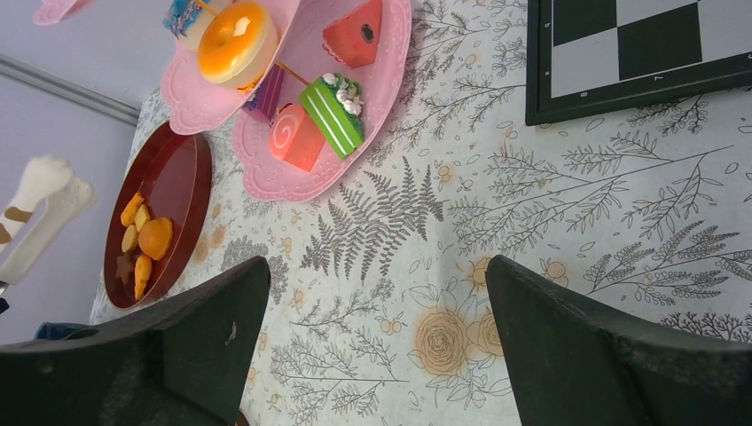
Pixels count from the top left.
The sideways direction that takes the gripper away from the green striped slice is right.
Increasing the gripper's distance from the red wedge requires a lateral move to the right.
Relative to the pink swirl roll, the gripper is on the right.
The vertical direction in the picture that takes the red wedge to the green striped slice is down.
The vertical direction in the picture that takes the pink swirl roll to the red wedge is up.
